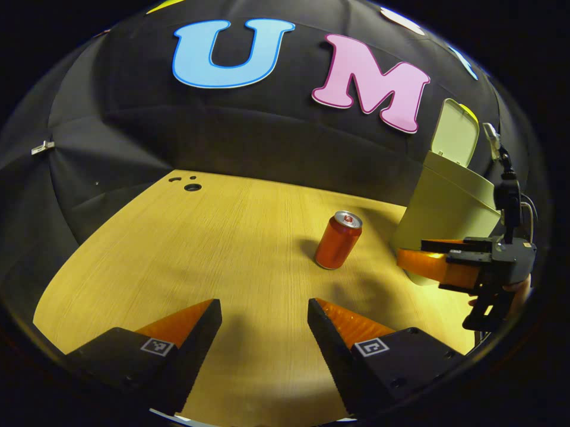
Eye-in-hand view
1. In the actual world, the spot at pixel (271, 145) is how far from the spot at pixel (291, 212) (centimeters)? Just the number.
23.1
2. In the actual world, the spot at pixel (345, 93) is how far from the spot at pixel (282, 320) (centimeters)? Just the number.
59.6
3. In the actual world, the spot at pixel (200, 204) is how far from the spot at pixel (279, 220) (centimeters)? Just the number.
20.9
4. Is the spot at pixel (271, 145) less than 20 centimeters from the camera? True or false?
false
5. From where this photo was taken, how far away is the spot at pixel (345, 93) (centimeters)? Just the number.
40.3
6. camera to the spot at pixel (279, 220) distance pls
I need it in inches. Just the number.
18.1
